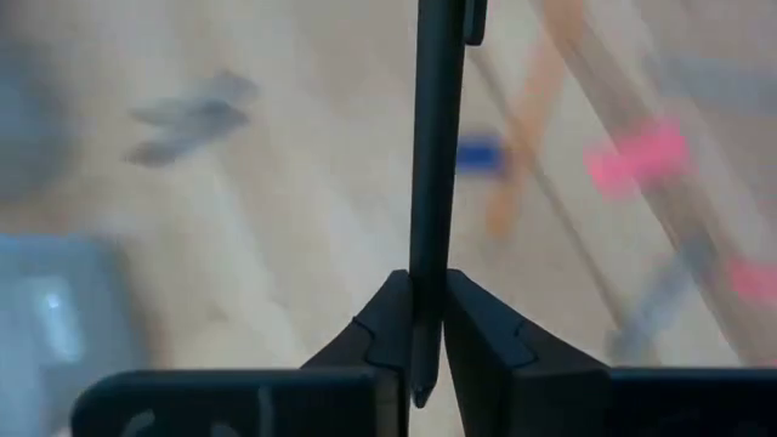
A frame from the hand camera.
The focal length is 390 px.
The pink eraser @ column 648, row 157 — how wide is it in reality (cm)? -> Roughly 3.0 centimeters
